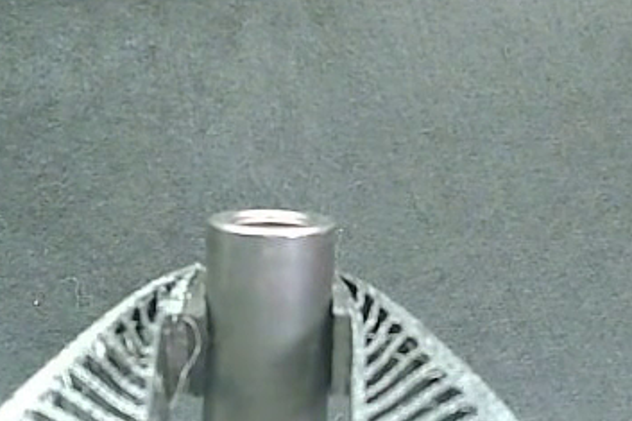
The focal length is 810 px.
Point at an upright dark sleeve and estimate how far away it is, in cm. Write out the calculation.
Pixel: (271, 359)
Edge pixels: (207, 337), (334, 350)
Size in the image = √((334 - 207)² + (350 - 337)²) = 128 px
Actual size ≈ 1.9 cm
Depth = focal length × actual size / size in the image = 810 × 1.9 / 128 = 12.0 cm
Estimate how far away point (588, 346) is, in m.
0.30
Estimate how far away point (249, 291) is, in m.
0.12
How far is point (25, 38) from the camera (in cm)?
31.1
